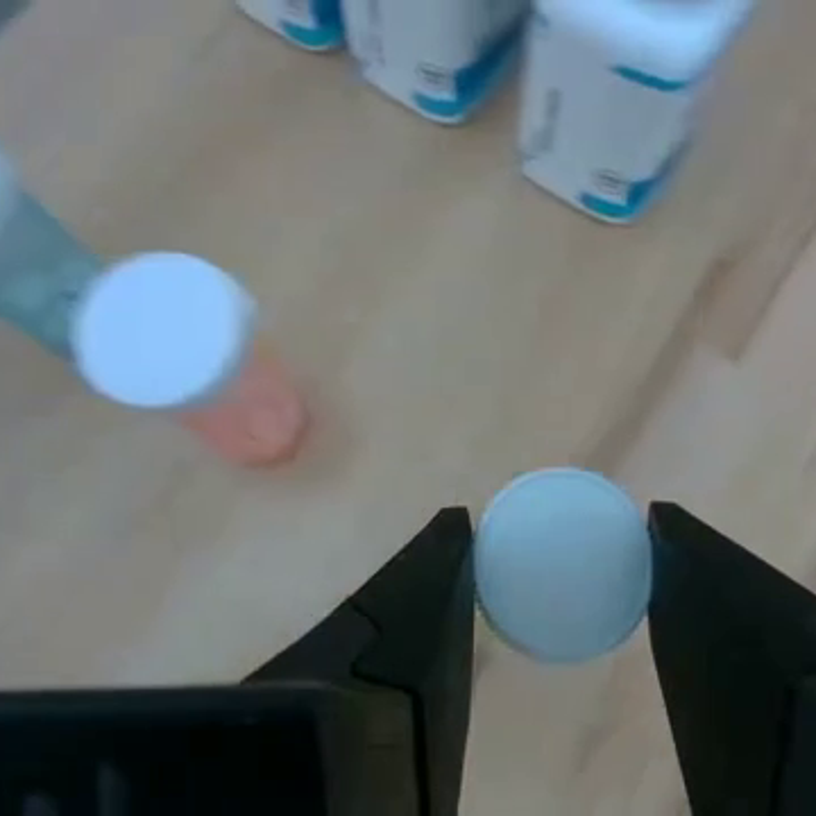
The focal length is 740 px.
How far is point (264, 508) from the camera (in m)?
0.166
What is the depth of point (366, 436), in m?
0.170
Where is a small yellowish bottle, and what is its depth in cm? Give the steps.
Position in the image: (561, 558)
Edges: (563, 468), (563, 663)
Size in pixels = 663 - 468 = 195 px
Physical size ≈ 2.7 cm
Depth = focal length · physical size / size in pixels = 740 · 2.7 / 195 = 10.2 cm
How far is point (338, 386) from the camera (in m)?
0.173
